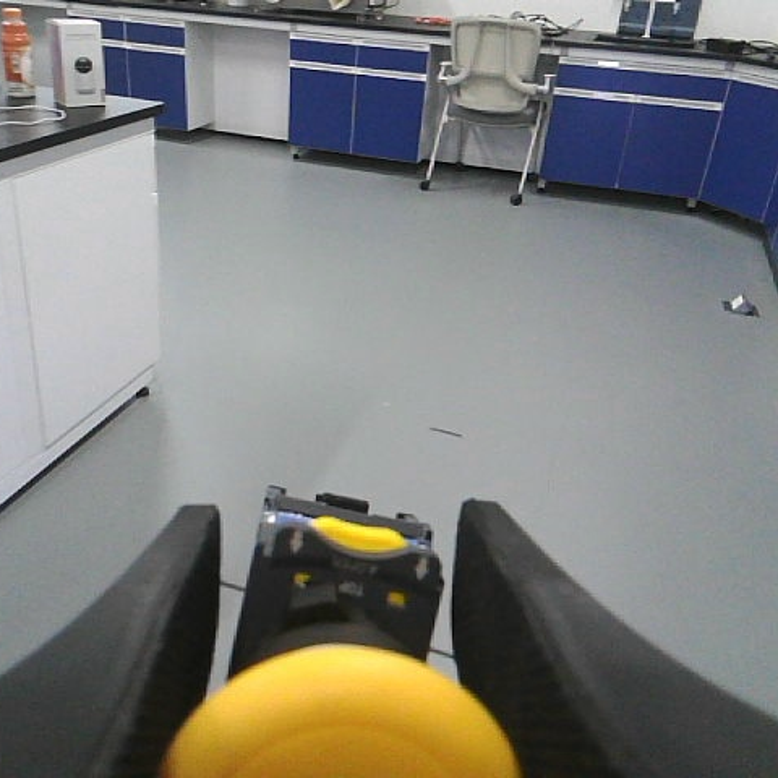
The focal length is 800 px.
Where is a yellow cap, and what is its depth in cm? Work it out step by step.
Location: (350, 712)
Opposite edges: (196, 711), (485, 711)
Size in the image = 485 - 196 = 289 px
Physical size: about 2.5 cm
Depth = focal length * physical size / size in the image = 800 * 2.5 / 289 = 6.9 cm
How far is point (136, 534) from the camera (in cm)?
168.3
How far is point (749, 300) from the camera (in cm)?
306.4
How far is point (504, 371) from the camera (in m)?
2.430
